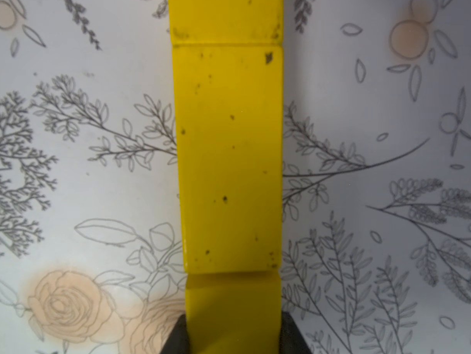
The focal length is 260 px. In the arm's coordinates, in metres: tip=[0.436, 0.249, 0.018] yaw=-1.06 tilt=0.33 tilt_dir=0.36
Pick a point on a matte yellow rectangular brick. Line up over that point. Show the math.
Matte yellow rectangular brick: at (233, 299)
Spot straight below the gripper: (233, 328)
Error right in the picture ≈ -0.001 m
Error up in the picture ≈ 0.019 m
Picture right, in the arm's axes = (cos(yaw), sin(yaw)) = (cos(-1.06), sin(-1.06)) = (0.489, -0.872)
Picture up, in the arm's axes = (-sin(yaw), cos(yaw)) = (0.872, 0.489)
Move = error right × picture right + error up × picture up = -0.001 × (0.489, -0.872) + 0.019 × (0.872, 0.489) = (0.016, 0.010) m
Goal = tip + move = (0.436, 0.249) + (0.016, 0.010) = (0.452, 0.259) m
Length of the move = √(0.016² + 0.010²) = 0.019 m
Lined up to begin with (within 0.02 m)? 0.019 < 0.02, so yes
